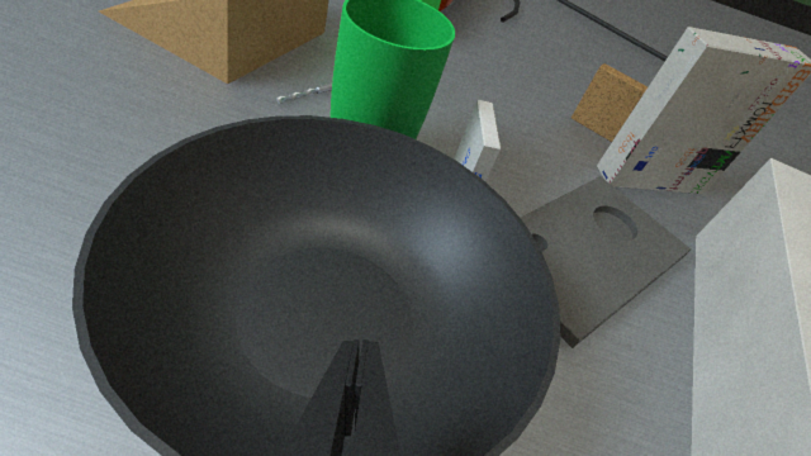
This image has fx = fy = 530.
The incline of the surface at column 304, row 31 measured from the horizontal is 90°.
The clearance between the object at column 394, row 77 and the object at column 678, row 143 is 14.4 centimetres.
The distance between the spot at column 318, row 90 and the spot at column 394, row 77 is 11.8 centimetres.
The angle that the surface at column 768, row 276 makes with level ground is 90°.
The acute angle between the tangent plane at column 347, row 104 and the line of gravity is 3°.
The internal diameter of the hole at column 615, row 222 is 3.0 centimetres.
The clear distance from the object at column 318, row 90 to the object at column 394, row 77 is 4.3 centimetres.
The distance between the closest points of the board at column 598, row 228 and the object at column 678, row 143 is 0.8 centimetres.
